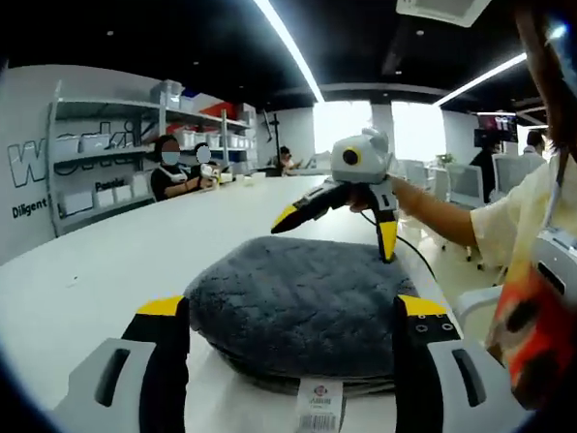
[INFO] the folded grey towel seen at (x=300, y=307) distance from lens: 0.13 meters
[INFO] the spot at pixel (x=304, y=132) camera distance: 5.86 meters
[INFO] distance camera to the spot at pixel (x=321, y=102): 5.22 meters
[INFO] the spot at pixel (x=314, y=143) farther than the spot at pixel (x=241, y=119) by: 1.19 meters
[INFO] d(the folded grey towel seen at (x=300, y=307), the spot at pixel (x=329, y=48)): 4.10 meters
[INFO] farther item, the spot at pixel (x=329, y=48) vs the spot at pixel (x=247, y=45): The spot at pixel (x=329, y=48)
